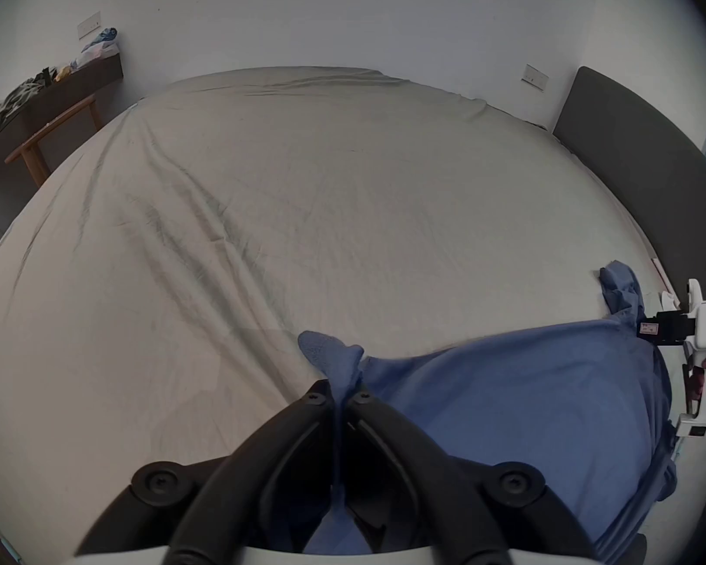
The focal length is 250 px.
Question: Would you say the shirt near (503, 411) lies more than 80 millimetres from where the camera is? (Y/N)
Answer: Y

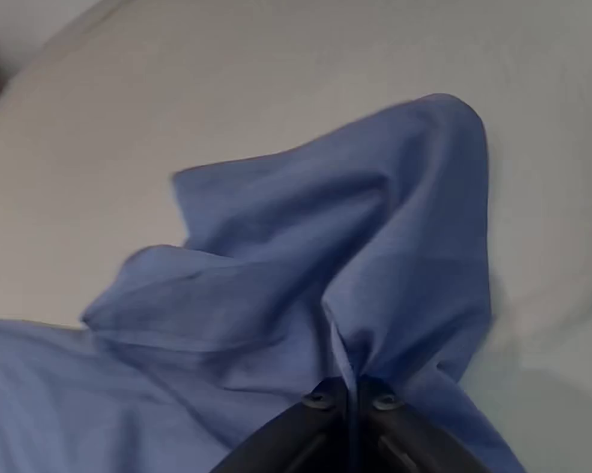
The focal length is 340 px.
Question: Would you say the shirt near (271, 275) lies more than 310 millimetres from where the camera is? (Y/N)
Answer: N

